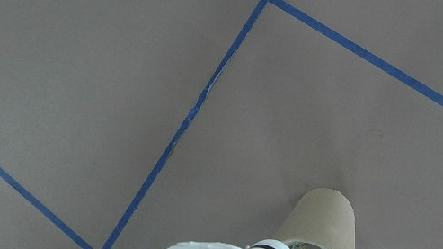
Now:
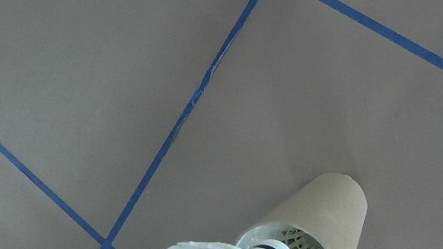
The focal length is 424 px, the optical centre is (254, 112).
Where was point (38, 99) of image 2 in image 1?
[29, 113]
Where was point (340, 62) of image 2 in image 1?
[330, 85]
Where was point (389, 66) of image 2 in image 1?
[375, 90]
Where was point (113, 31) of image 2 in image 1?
[109, 49]
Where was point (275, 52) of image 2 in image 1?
[269, 74]
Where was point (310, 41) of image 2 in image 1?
[302, 65]
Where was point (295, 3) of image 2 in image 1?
[288, 28]
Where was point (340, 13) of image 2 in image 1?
[330, 40]
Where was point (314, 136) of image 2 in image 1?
[305, 153]
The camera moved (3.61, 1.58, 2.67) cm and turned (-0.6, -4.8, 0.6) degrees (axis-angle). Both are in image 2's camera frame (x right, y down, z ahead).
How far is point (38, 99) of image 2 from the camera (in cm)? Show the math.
Match in image 1: (29, 113)
Lens distortion: small
Corrected for the turn = (29, 113) rotated by (0.6, 4.8, -0.6) degrees = (73, 111)
Disparity in x = 73 - 38 = 35 px
Pixels from centre = 73 - 254 = -181 px
Depth = (focal length × move right - pixels from centre × move ahead) / disparity = (424 × 3.61 - (-181) × 2.67) / 35 = (1530.64 - (-483.27)) / 35 = 2013.91 / 35 = 57.5 cm
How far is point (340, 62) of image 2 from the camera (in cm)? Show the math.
Match in image 1: (330, 85)
Lens distortion: small
Corrected for the turn = (330, 85) rotated by (0.6, 4.8, -0.6) degrees = (367, 79)
Disparity in x = 367 - 340 = 27 px
Pixels from centre = 367 - 254 = 113 px
Depth = (focal length × move right - pixels from centre × move ahead) / disparity = (424 × 3.61 - 113 × 2.67) / 27 = (1530.64 - 301.71) / 27 = 1228.93 / 27 = 45.5 cm
